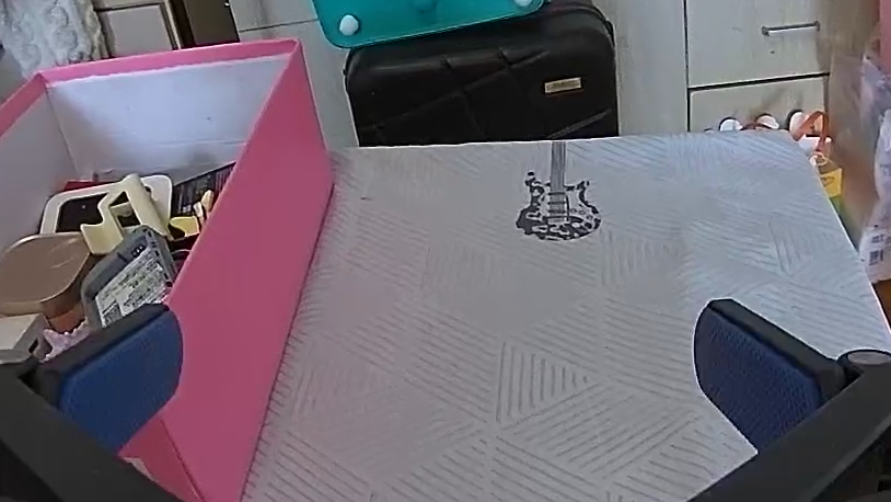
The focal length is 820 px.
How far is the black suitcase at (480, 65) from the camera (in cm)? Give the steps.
True size ≈ 35.8 cm
Endpoints: (344, 72), (614, 59)
Size in pixels = sqrt((614 - 344)^2 + (72 - 59)^2) = 270 px
Depth = focal length * true size / size in pixels = 820 * 35.8 / 270 = 108.7 cm
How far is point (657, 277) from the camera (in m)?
0.434
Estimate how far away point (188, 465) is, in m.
0.293
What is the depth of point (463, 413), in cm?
37.1
